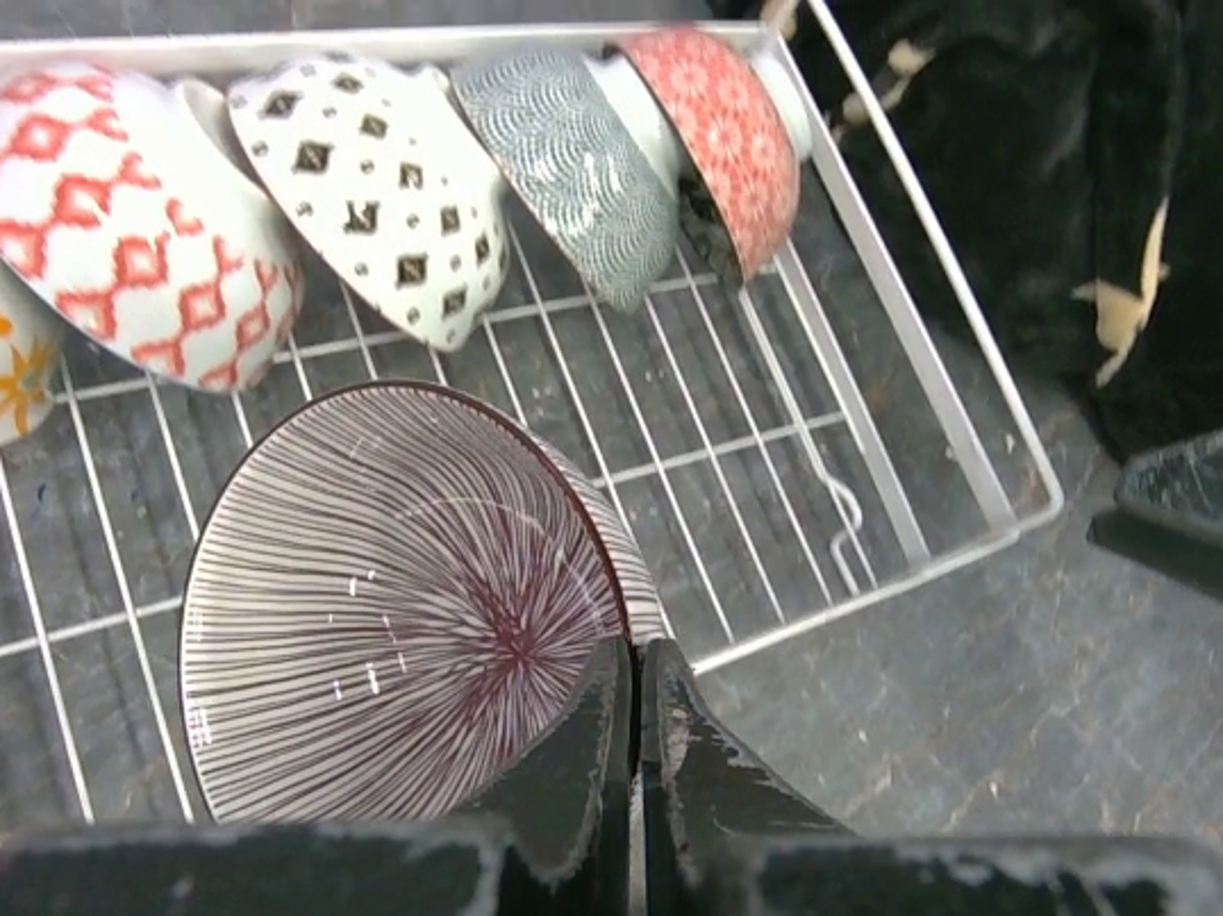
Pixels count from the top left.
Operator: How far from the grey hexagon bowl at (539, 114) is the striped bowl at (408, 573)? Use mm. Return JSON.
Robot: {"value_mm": 189}
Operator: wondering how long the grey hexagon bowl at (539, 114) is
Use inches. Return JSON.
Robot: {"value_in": 3.8}
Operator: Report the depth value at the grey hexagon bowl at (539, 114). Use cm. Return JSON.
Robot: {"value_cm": 31.3}
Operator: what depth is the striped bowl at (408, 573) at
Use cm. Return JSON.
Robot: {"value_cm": 21.2}
